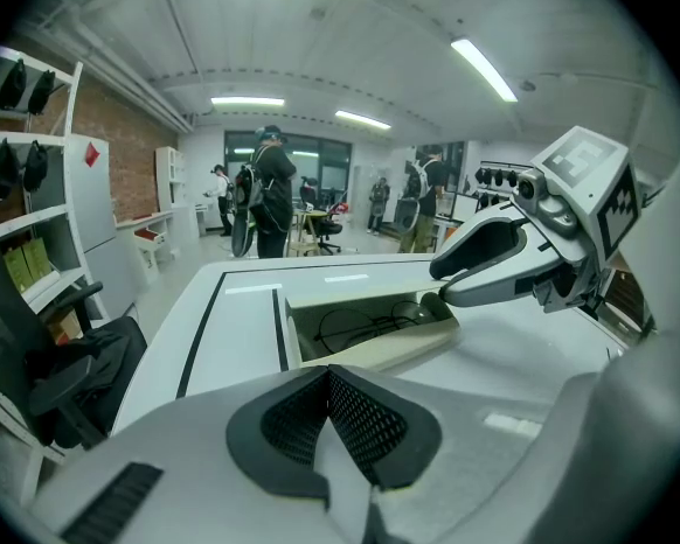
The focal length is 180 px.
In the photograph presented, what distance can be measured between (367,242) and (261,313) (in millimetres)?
3894

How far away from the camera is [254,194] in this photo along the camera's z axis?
4.412 feet

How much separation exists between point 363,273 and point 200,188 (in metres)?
4.91

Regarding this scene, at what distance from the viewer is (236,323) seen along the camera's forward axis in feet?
0.51

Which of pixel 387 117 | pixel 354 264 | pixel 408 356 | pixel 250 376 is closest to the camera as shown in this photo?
pixel 250 376

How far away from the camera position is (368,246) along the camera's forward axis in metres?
3.58

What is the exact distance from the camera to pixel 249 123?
3203mm

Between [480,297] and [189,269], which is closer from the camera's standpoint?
[480,297]

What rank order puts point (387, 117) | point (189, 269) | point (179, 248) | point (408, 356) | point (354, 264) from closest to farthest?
point (408, 356) → point (354, 264) → point (189, 269) → point (179, 248) → point (387, 117)

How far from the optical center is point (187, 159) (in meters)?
2.87

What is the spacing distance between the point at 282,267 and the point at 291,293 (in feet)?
0.27

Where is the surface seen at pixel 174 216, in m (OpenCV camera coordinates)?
(-2.716, -0.946, 2.172)

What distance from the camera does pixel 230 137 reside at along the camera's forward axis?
125.82 inches

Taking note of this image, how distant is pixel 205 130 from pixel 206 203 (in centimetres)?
179.5

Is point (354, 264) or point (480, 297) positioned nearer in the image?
point (480, 297)

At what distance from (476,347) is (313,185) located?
2.85 meters

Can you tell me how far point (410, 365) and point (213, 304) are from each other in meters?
0.22

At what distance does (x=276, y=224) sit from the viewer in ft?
5.22

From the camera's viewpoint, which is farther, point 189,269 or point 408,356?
point 189,269

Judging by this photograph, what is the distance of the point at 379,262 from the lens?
362 mm

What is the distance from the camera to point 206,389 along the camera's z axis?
0.291ft

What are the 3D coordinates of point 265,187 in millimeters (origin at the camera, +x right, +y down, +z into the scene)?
(-642, -749, 1388)

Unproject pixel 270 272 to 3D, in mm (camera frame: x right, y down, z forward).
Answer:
(-110, 1, 266)
